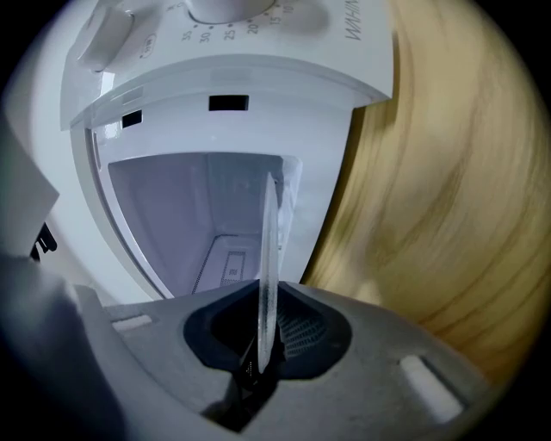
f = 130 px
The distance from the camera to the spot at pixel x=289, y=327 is 3 inches.
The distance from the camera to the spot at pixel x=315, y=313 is 2 inches.
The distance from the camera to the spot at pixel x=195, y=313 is 2 inches.
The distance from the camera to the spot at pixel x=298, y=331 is 3 inches.
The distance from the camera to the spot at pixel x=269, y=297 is 4 inches.
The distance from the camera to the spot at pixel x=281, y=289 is 4 inches.
